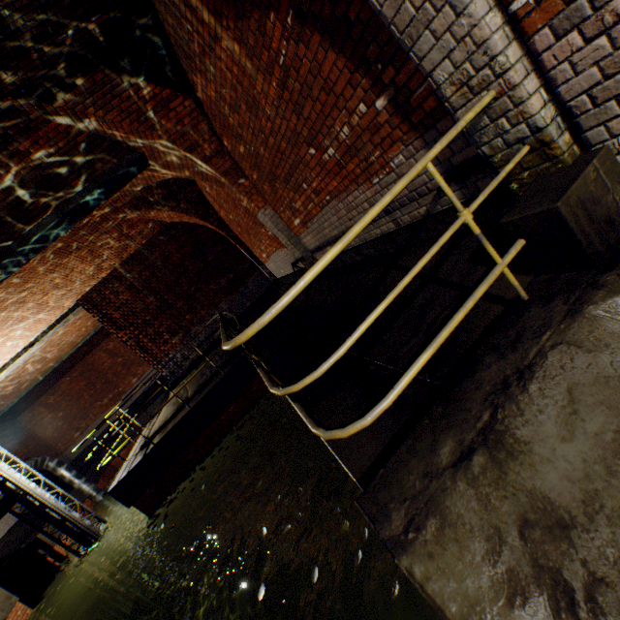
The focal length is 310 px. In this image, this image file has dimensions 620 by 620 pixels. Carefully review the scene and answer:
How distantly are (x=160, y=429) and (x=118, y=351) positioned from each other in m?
12.2

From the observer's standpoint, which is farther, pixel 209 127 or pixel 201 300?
pixel 201 300

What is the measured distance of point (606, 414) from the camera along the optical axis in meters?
1.24

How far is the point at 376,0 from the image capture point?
5.96 feet

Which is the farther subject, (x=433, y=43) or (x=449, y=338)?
(x=449, y=338)

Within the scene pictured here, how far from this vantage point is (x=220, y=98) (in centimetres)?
443

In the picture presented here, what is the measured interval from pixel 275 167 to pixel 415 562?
4877mm

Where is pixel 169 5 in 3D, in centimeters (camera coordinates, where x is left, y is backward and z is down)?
(167, -367, -360)

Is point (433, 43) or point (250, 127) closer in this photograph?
point (433, 43)

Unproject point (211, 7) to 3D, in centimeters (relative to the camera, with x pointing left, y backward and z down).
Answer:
(101, -317, -310)

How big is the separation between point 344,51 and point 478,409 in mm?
2759

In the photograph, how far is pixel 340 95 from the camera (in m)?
2.81

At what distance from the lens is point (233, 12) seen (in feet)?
9.84

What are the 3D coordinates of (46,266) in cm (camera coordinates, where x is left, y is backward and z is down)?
(610, -719, -100)

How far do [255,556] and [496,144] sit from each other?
10824 millimetres

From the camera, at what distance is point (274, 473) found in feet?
29.7

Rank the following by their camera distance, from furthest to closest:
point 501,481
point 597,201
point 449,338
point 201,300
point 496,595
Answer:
1. point 201,300
2. point 449,338
3. point 597,201
4. point 501,481
5. point 496,595

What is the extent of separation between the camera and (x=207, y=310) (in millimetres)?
10555

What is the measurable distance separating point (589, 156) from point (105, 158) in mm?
6282

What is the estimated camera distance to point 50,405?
1773 centimetres

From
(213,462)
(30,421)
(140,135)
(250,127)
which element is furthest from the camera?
(30,421)

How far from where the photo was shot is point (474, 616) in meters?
1.07

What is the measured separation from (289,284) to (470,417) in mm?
8103
